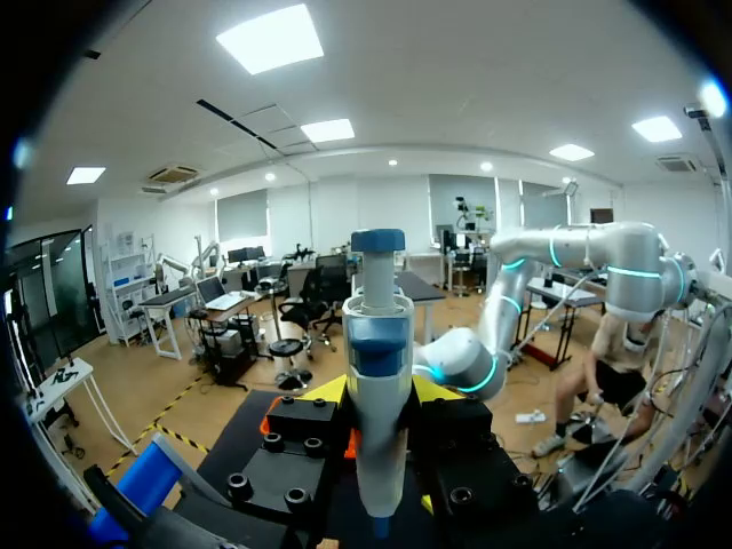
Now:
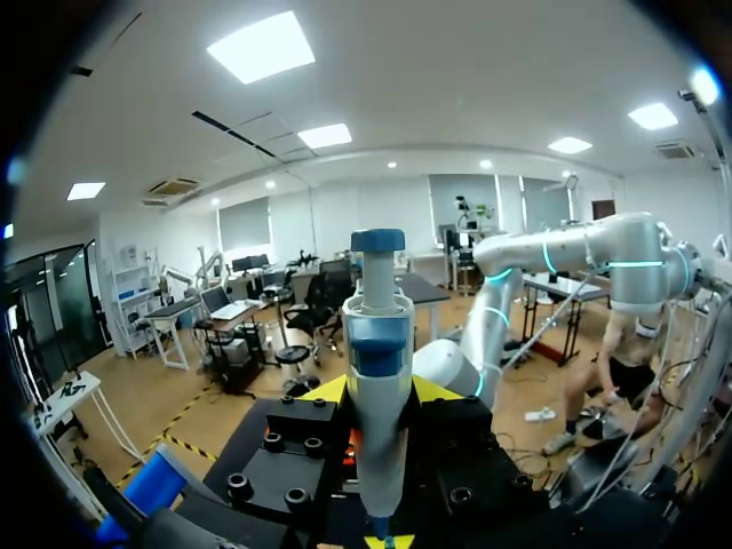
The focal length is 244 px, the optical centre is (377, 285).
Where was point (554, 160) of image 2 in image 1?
[554, 166]
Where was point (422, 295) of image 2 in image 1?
[418, 294]
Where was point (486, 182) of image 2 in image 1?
[486, 184]
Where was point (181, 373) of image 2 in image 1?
[173, 362]
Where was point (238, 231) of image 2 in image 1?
[235, 222]
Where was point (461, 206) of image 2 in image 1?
[460, 207]
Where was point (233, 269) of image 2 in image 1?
[229, 260]
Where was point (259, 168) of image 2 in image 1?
[259, 160]
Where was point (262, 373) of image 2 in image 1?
[254, 365]
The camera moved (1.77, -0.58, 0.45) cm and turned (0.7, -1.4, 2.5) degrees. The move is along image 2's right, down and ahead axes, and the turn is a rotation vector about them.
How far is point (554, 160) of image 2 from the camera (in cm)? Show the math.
Match in image 1: (554, 166)
Lens distortion: too large to triangulate
Depth ≈ 313.2 cm
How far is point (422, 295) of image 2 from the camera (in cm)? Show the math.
Match in image 1: (418, 294)
Lens distortion: small
With the camera's turn undone = (418, 294) rotated by (-0.7, 1.4, -2.5) degrees = (425, 295)
Disparity in x = 425 - 422 = 3 px, too small to triangulate
Depth ≈ 193.3 cm
